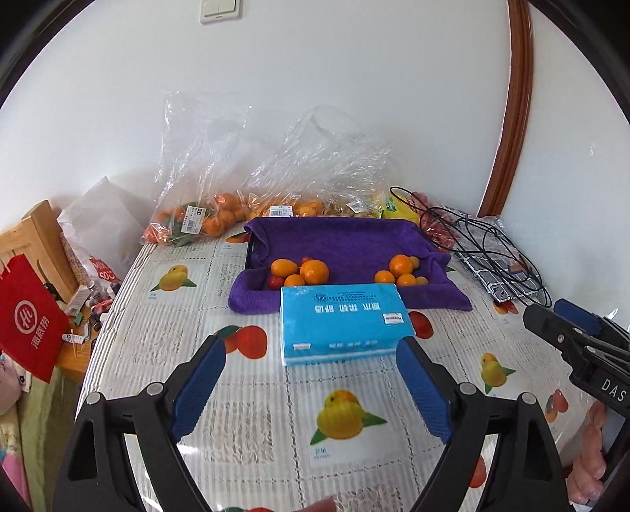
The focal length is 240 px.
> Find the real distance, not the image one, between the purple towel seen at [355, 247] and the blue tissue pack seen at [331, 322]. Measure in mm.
240 mm.
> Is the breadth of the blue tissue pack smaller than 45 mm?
Nope.
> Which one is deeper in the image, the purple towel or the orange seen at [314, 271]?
The purple towel.
